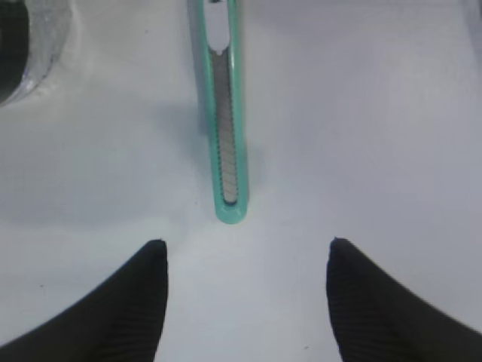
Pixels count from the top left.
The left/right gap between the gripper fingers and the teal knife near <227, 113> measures 0.3 inches to the left.
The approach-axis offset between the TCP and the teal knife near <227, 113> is 2.0 inches.
